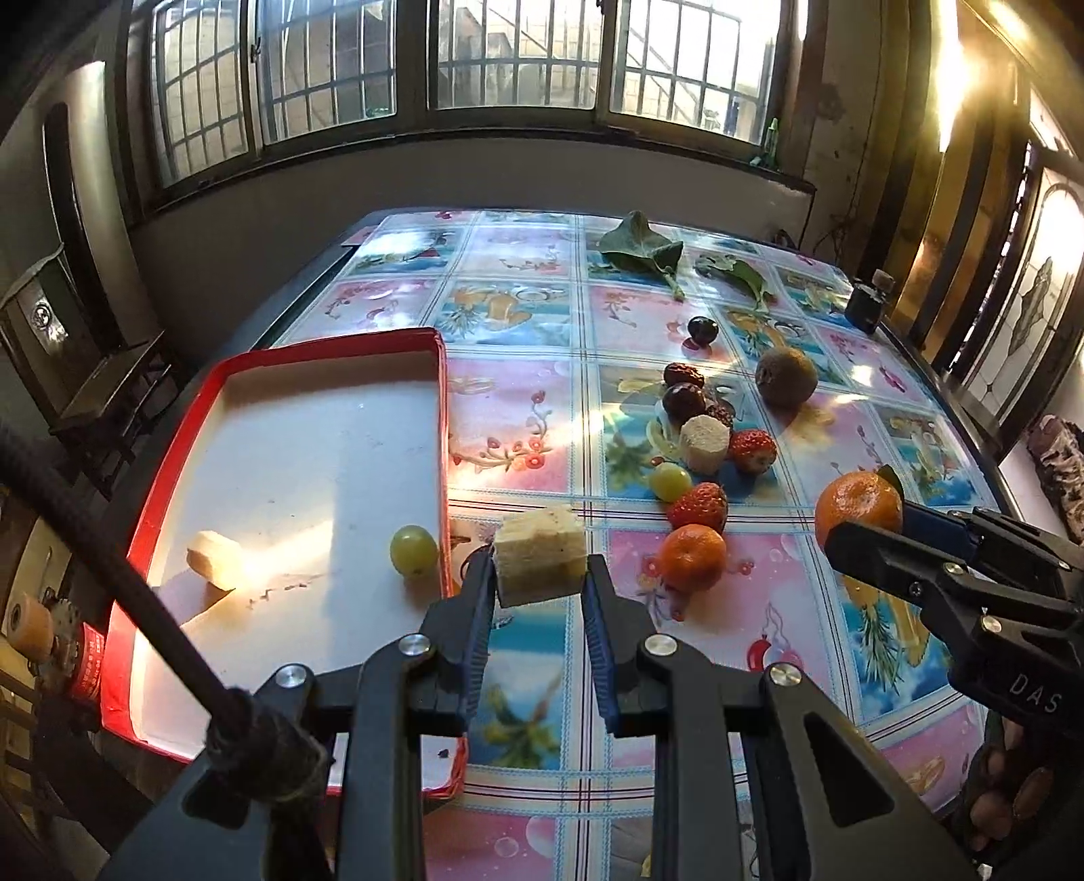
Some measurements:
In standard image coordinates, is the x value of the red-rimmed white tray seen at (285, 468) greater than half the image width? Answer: No.
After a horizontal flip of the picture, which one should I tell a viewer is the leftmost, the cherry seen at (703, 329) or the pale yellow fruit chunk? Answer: The cherry.
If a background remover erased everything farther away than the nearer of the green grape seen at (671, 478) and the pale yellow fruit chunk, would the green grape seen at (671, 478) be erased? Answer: Yes.
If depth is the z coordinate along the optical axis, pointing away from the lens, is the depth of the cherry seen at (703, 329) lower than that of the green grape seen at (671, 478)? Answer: No.
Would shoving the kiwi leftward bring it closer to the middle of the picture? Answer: Yes.
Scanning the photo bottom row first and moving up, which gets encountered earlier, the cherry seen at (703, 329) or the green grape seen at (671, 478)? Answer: The green grape.
